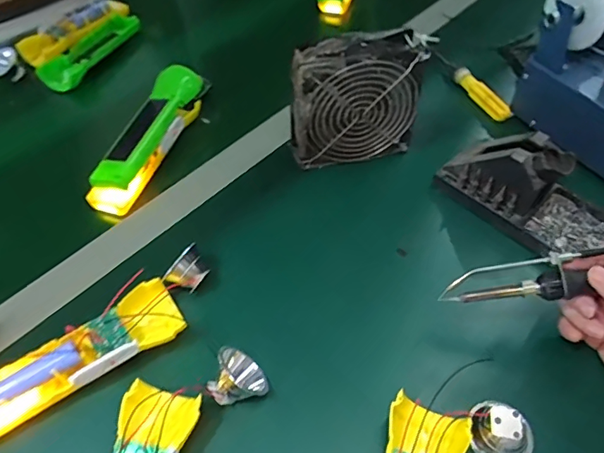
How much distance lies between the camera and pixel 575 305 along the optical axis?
13.81 inches

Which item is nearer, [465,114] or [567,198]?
[567,198]

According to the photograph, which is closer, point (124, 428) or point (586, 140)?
point (124, 428)

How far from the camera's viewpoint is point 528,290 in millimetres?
348

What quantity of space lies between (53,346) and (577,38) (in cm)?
54.6

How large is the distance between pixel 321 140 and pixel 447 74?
222 mm

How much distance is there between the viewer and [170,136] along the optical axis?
51.3cm

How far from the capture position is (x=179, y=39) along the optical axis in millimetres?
1107

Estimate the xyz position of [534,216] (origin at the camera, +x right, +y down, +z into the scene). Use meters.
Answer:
(0.218, -0.010, 0.460)

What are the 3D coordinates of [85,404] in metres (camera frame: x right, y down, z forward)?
(-0.155, 0.128, 0.352)

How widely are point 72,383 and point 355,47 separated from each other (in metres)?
0.349

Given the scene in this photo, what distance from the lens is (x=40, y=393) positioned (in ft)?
1.153

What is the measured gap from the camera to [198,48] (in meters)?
1.107

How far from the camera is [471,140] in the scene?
1.731 feet

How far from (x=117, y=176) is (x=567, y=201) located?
42.2 centimetres

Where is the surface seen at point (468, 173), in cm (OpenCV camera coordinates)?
(15.5, -5.0, 45.6)

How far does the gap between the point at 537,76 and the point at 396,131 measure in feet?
0.517

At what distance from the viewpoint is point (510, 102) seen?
0.552m

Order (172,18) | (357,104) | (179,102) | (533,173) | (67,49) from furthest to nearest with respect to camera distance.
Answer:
(172,18)
(67,49)
(179,102)
(357,104)
(533,173)

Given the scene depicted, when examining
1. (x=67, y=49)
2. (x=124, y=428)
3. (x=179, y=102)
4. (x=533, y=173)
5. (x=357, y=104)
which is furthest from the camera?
(x=67, y=49)

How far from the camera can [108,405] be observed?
0.355m

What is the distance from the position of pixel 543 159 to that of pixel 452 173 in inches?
3.23

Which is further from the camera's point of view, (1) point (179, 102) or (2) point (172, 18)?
(2) point (172, 18)
